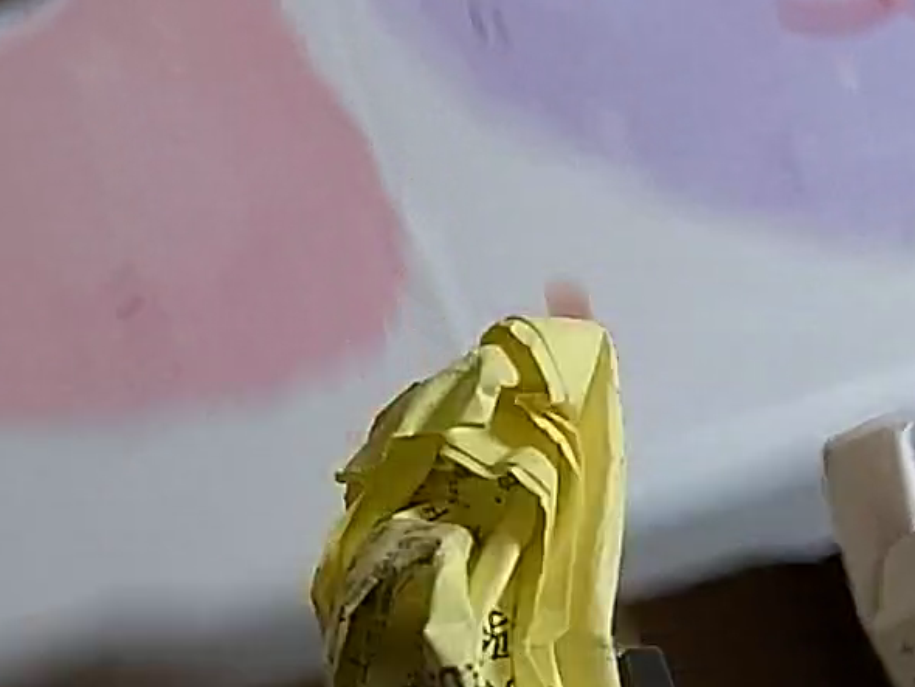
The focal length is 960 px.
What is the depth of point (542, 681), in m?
0.099
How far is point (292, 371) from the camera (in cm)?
23.8
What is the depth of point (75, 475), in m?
0.217
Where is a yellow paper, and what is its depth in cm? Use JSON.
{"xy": [464, 582], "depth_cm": 9.3}
